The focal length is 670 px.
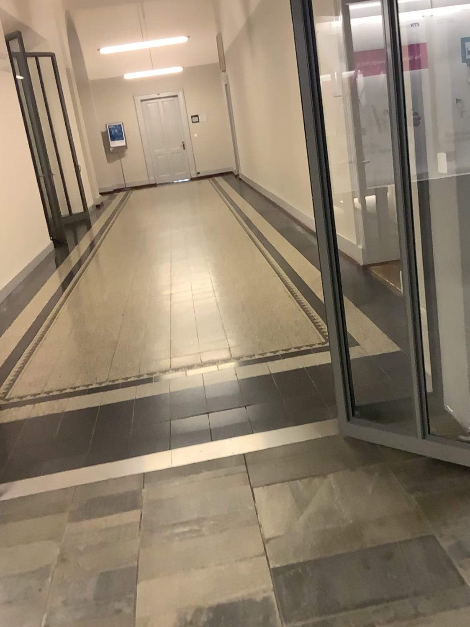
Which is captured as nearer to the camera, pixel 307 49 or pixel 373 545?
pixel 373 545

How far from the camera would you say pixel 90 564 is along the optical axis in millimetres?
2455

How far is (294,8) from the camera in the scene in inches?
101

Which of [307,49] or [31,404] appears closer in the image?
[307,49]

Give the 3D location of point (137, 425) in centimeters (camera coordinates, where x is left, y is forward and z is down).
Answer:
(50, 350, 58)

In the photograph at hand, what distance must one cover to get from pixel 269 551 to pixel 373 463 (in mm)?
677

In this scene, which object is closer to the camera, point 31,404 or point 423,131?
point 423,131

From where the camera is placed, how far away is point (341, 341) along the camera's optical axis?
3.14 m

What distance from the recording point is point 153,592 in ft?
7.37

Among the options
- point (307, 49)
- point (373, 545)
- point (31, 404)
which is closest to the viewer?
point (373, 545)

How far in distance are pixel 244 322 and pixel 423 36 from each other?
8.32 ft

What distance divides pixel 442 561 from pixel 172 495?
112 cm

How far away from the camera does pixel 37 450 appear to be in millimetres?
3399

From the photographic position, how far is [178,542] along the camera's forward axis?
8.17ft

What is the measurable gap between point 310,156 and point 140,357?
2.17 metres

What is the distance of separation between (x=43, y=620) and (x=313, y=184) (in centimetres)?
190

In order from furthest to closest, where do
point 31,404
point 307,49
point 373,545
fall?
point 31,404, point 307,49, point 373,545

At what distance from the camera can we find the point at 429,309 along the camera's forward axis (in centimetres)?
305

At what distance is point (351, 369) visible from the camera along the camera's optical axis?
3687 mm

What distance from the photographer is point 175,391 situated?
3.87m

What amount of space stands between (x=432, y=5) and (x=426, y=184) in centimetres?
70

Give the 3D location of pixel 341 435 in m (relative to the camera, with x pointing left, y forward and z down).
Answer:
(-0.49, 3.04, 0.55)

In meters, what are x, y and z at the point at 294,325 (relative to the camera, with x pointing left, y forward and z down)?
(-0.42, 4.65, 0.08)
